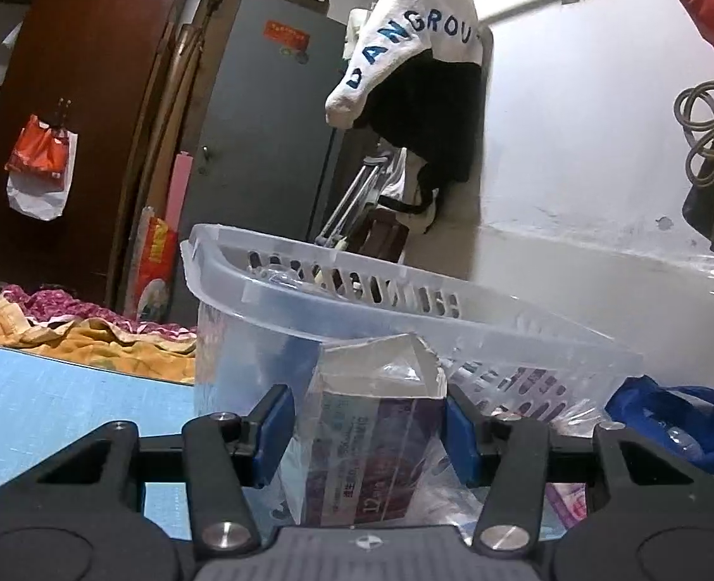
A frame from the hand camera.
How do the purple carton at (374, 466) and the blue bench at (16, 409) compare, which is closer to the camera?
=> The purple carton is closest.
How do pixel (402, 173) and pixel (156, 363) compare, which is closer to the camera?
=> Pixel (156, 363) is closest.
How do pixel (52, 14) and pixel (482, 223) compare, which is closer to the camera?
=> Pixel (482, 223) is closest.
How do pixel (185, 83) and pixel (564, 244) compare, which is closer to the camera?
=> Pixel (564, 244) is closest.
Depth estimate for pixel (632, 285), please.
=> Roughly 81 centimetres.
